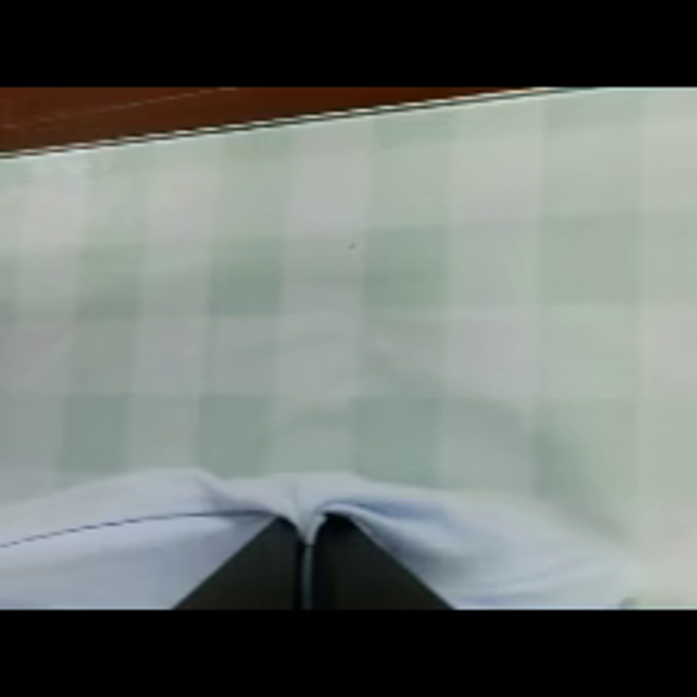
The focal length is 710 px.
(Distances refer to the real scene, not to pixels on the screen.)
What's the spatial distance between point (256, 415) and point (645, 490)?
16.8 cm
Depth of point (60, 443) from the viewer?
36.8 cm
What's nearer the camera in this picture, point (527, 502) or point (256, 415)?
point (527, 502)
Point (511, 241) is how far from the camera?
31.2 cm
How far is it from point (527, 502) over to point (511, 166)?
14.8 cm
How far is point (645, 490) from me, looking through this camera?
27.8 cm
